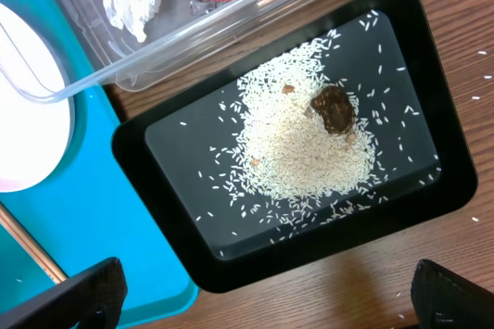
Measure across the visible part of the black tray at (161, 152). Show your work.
Real span ≈ 27.4 cm
Opposite edges: (144, 200), (448, 89)
Span in pixels = √((448 - 144)² + (200 - 89)²) = 324 px
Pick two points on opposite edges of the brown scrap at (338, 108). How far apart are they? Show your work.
Real span ≈ 2.6 cm
Opposite edges: (323, 118), (349, 102)
Span in pixels = √((349 - 323)² + (118 - 102)²) = 31 px
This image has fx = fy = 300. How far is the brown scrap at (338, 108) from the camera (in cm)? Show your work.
Depth = focal length × real span / span in pixels = 300 × 2.6 / 31 = 25.2 cm
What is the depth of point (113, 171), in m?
0.310
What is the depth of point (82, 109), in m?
0.293
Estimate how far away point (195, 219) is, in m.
0.318
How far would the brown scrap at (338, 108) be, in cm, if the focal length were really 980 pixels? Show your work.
Depth = focal length × real span / span in pixels = 980 × 2.6 / 31 = 82.2 cm
